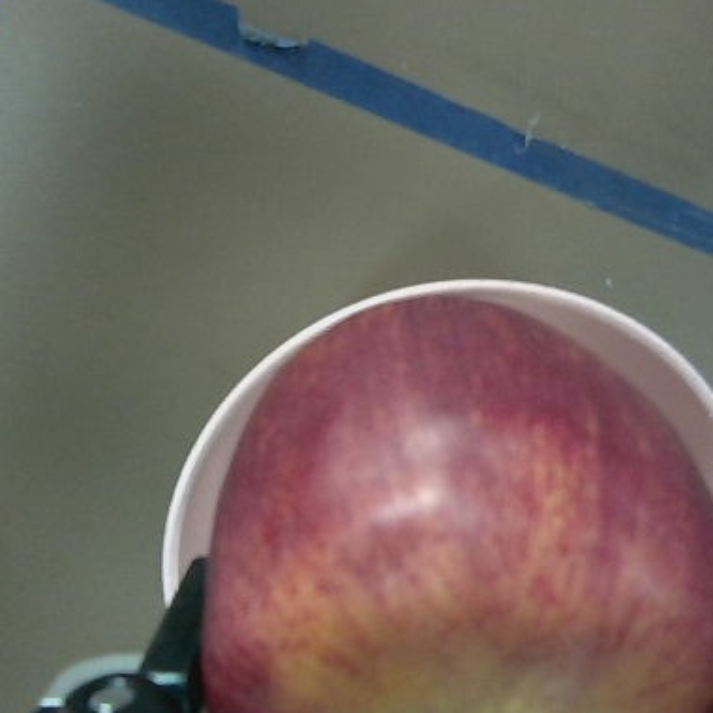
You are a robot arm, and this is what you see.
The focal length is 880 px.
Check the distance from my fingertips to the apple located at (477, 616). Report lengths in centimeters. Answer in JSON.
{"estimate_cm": 5.2}
